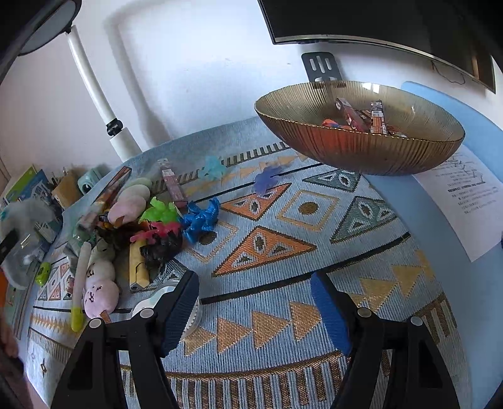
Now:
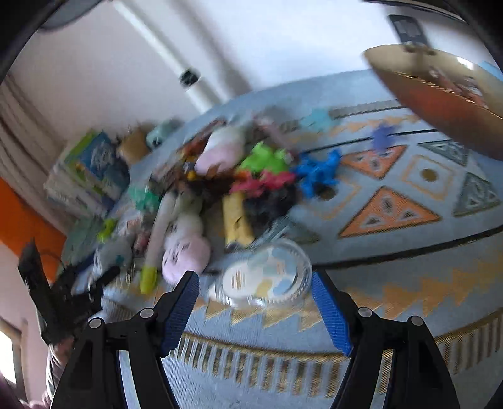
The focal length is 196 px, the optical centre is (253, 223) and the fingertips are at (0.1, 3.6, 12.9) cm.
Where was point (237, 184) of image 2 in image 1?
[139, 233]
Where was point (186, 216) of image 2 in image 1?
[101, 262]
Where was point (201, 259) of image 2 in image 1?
[111, 300]
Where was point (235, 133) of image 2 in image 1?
[137, 187]
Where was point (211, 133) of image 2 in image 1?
[122, 185]
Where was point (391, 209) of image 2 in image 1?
[263, 246]
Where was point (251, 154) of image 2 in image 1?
[149, 207]
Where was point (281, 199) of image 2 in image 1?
[168, 247]
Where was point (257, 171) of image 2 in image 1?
[153, 222]
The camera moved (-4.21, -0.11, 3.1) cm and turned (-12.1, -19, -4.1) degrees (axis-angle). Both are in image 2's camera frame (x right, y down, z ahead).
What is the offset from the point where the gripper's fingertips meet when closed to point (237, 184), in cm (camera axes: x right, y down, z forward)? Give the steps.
Same point in image 1: (139, 233)
Lens distortion: too large to triangulate
Estimated depth ≈ 18.5 cm
Right of the camera = (x - centre x) × depth / focal length = (237 - 253) × 18.5 / 196 = -1.5 cm
Down from the camera = (y - centre y) × depth / focal length = (184 - 223) × 18.5 / 196 = -3.7 cm
Offset = (right, down, depth) - fingertips = (-1.5, -3.7, 18.5) - (0.1, 3.6, 12.9) = (-1.6, -7.3, 5.6) cm
If I closed now, would that point be between the fingertips? no
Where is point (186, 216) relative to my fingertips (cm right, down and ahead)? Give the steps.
Same point in image 1: (101, 262)
Lens distortion: too large to triangulate
Estimated depth ≈ 19.3 cm
Right of the camera ≈ -6.9 cm
Down from the camera ≈ -0.7 cm
Offset = (right, down, depth) - fingertips = (-6.9, -0.7, 19.3) - (0.1, 3.6, 12.9) = (-7.0, -4.3, 6.4) cm
If I closed now, would that point be between the fingertips? no
